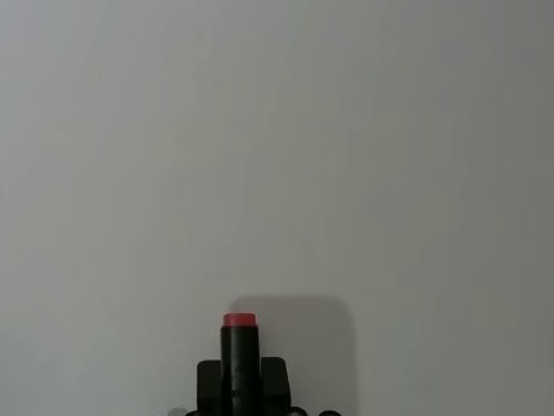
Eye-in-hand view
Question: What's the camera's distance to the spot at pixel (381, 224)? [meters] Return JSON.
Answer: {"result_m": 0.267}

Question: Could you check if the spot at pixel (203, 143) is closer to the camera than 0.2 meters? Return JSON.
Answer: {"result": false}

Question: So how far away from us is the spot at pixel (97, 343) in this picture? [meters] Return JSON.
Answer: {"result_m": 0.222}

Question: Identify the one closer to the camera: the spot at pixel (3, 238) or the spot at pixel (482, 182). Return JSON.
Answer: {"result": "spot at pixel (3, 238)"}

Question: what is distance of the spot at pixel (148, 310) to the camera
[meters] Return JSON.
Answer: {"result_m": 0.232}

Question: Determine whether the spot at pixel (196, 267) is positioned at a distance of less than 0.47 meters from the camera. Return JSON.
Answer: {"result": true}

